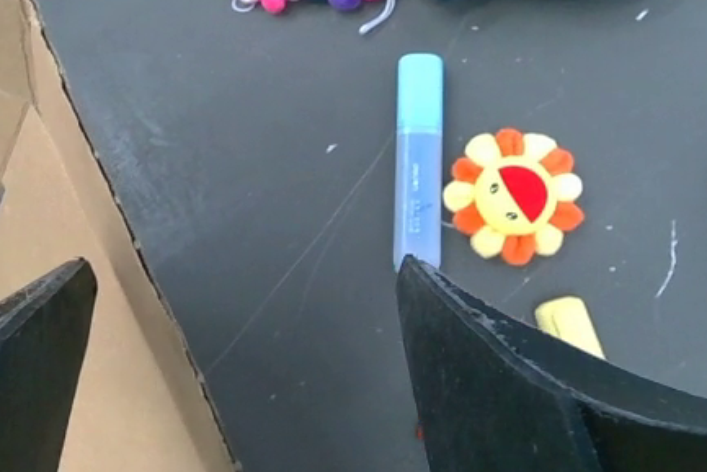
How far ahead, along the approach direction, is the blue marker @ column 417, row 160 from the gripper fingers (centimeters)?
14.4cm
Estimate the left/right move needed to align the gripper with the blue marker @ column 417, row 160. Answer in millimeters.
right by 85mm
